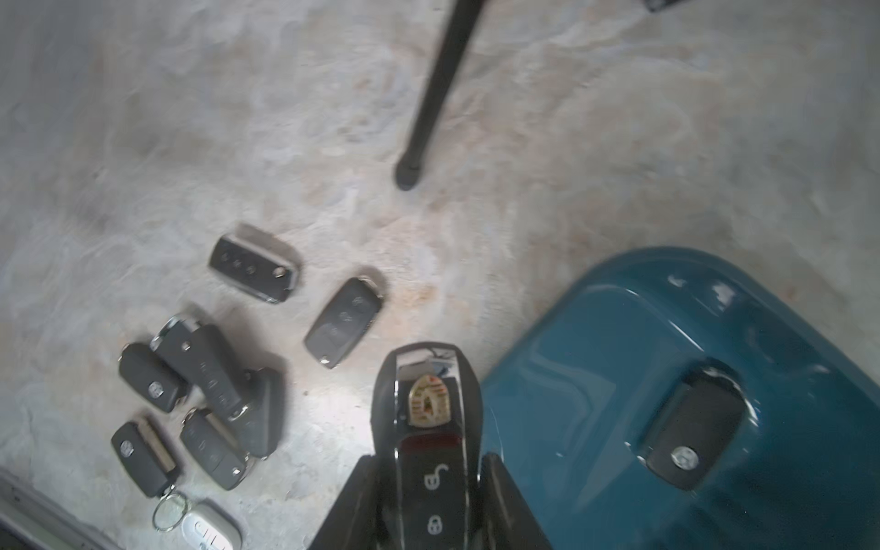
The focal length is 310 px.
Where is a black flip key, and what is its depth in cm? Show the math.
Location: (346, 317)
Edges: (316, 358), (371, 285)
Size in the image = √((371 − 316)² + (358 − 285)²) = 91 px
Physical size ≈ 6.8 cm
Depth = focal length × physical size ÷ size in the image = 310 × 6.8 ÷ 91 = 23.2 cm
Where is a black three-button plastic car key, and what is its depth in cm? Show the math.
Location: (145, 457)
Edges: (123, 425), (167, 491)
Size in the image = √((167 − 123)² + (491 − 425)²) = 79 px
Physical size ≈ 6.8 cm
Depth = focal length × physical size ÷ size in the image = 310 × 6.8 ÷ 79 = 26.7 cm
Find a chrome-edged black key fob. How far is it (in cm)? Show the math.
Location: (252, 268)
Edges: (213, 250), (293, 288)
Size in the image = √((293 − 213)² + (288 − 250)²) = 89 px
Physical size ≈ 7.2 cm
Depth = focal length × physical size ÷ size in the image = 310 × 7.2 ÷ 89 = 25.1 cm
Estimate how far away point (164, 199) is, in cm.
27.8
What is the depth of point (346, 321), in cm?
22.7
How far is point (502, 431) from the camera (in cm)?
21.8
